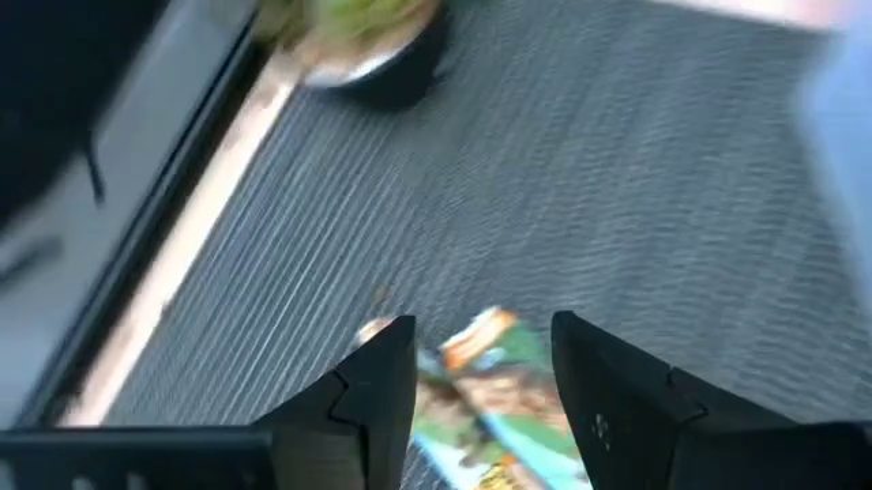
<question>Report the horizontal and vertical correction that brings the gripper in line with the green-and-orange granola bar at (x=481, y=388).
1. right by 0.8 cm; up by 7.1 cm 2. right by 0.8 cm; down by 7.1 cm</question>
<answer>2</answer>
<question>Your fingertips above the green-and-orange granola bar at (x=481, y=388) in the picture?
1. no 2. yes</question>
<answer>2</answer>
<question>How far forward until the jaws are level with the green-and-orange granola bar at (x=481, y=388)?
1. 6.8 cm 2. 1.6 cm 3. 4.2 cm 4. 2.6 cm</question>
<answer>1</answer>
